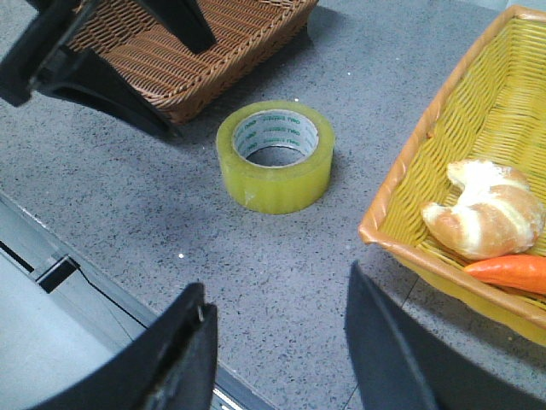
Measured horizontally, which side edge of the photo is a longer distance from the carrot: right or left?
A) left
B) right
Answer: A) left
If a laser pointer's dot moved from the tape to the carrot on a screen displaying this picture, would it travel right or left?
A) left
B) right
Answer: B) right
